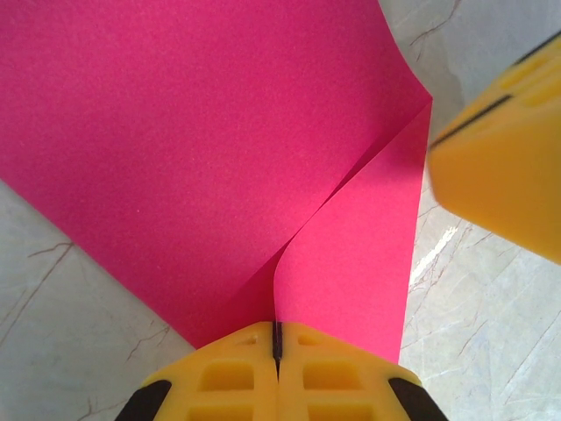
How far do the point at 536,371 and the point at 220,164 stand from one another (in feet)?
0.568

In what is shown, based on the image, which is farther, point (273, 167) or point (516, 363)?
point (516, 363)

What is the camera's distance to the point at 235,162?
82 millimetres

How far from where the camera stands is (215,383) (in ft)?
0.235

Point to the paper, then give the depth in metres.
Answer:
(219,132), 0.079 metres

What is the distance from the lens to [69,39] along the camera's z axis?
65 mm

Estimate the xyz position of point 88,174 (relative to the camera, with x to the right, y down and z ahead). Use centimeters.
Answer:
(-3.8, -0.7, 7.0)

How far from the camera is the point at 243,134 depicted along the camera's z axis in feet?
0.268

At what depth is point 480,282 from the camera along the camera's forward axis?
0.426ft

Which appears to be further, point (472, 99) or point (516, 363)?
point (516, 363)

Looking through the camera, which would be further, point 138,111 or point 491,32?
point 491,32

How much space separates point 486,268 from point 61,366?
139 millimetres

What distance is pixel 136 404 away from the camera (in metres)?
0.056

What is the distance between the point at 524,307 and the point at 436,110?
98 mm

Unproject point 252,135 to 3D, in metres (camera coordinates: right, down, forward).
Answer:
(-0.005, -0.018, 0.083)

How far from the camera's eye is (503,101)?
0.247ft

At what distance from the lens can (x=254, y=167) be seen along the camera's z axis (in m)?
0.084

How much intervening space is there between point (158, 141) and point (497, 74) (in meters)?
0.115
